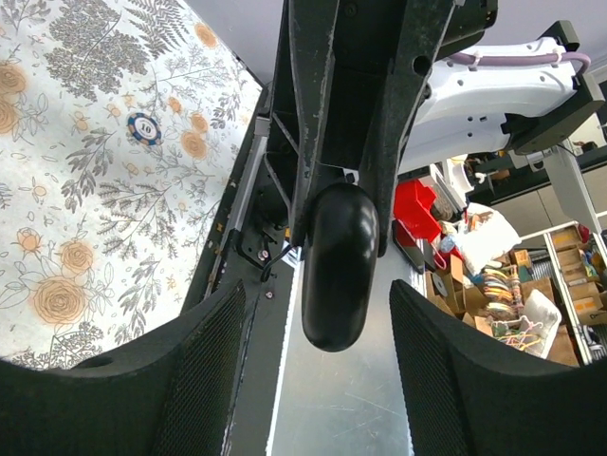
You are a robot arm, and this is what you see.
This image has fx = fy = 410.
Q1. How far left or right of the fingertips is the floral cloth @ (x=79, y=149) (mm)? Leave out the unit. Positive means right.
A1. -239

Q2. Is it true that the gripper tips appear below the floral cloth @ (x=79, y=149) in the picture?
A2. yes

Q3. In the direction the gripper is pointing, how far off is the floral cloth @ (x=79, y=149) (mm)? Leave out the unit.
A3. 234

